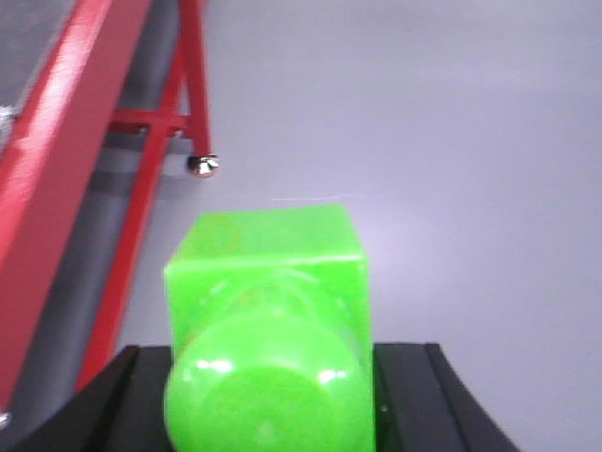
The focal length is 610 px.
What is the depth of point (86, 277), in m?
1.32
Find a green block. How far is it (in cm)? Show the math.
Pixel: (269, 396)
Opposite edges: (170, 375), (371, 369)
Size in pixels = sqrt((371 - 170)**2 + (375 - 369)**2) = 201 px
Physical size ~ 3.2 cm
Distance from the camera = focal length * physical size / size in pixels = 610 * 3.2 / 201 = 9.7 cm
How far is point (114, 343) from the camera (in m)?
1.09
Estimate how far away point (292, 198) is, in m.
1.46
